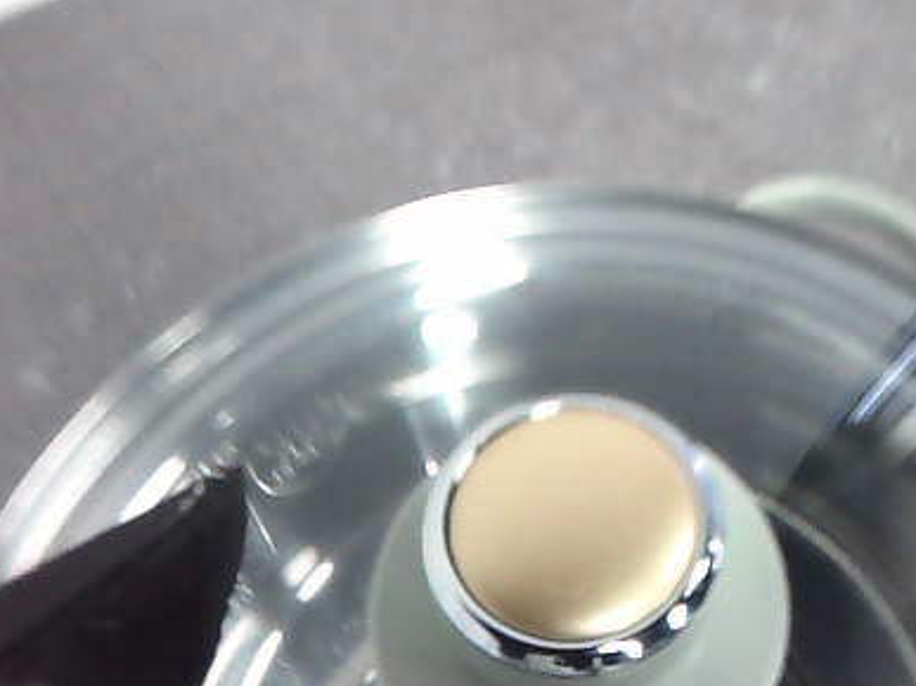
### How far are the gripper fingertips from the lid seen at (334,379)? I need it in meters.
That's about 0.145 metres.

